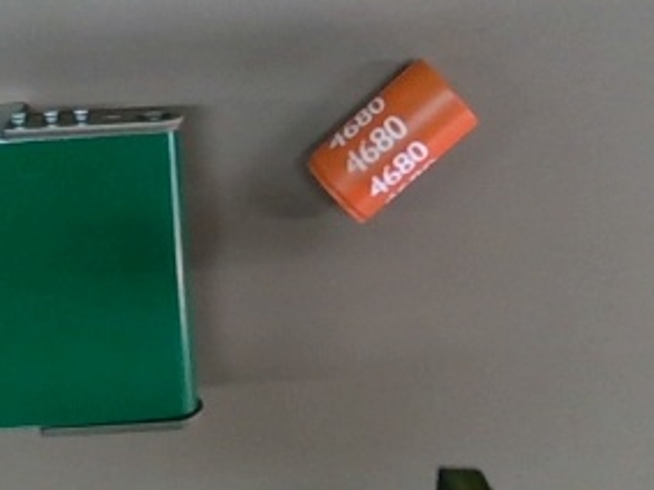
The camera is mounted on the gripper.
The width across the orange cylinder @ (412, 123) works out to 4.7 cm.
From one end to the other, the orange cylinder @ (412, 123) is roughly 8.1 cm.
